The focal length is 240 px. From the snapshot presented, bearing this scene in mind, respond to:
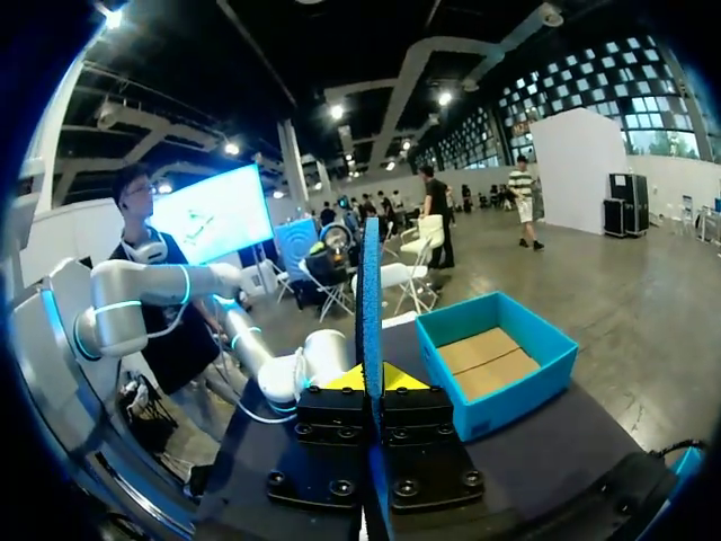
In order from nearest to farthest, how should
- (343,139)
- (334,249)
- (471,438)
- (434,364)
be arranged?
1. (471,438)
2. (434,364)
3. (334,249)
4. (343,139)

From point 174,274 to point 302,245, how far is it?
2.806 metres

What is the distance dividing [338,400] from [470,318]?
0.721 metres

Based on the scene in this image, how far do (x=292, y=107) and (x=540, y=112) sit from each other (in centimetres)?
610.1

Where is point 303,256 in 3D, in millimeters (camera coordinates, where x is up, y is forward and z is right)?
(284, 3150, -998)

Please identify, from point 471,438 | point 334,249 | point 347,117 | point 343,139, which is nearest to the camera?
point 471,438

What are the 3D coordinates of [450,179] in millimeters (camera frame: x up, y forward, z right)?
(2947, 6526, 2235)

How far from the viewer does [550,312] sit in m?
1.847

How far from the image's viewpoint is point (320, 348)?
47.3 centimetres

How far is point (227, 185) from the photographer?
148.6 cm

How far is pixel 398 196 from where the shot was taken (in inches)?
247.31

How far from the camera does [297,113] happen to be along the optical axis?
458.3 centimetres

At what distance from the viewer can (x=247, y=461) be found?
40.0 cm

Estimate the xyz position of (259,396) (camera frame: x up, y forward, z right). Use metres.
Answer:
(-0.403, 0.661, -0.395)

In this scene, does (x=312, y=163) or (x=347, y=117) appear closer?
(x=347, y=117)

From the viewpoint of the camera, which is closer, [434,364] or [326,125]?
[434,364]

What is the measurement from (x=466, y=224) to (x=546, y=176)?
272.1 cm

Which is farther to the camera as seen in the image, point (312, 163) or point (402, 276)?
point (312, 163)

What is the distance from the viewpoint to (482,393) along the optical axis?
50.1 cm

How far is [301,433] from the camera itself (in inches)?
2.60

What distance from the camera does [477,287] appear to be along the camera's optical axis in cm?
276.9

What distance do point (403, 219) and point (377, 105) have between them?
10.625 feet

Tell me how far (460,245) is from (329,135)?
459.8 cm
